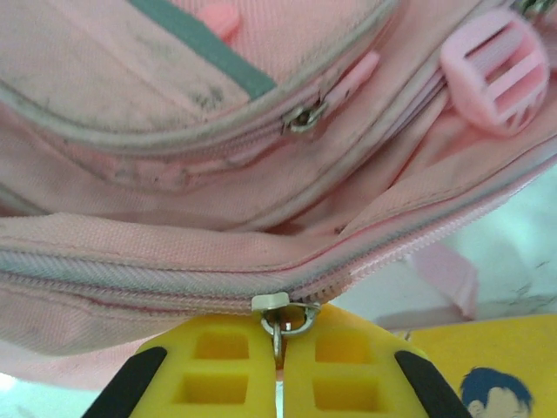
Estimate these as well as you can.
What's the range from the camera to the spot at (x=396, y=348)?
2.5 inches

Work out how far the spot at (x=419, y=361) is from the spot at (x=351, y=394).
0.5 inches

Please report how much more distance separates the camera from the spot at (x=419, y=341) than from the spot at (x=372, y=341).
5.4 inches

distance from the spot at (x=508, y=332) to the spot at (x=396, y=348)?
8.0 inches

Please determine how far apart the spot at (x=272, y=387) and the spot at (x=419, y=341) are.
7.1 inches

Estimate the distance between the camera and the spot at (x=351, y=394).
2.3 inches

Can you tell how far the spot at (x=508, y=332) is from the camera?
8.5 inches

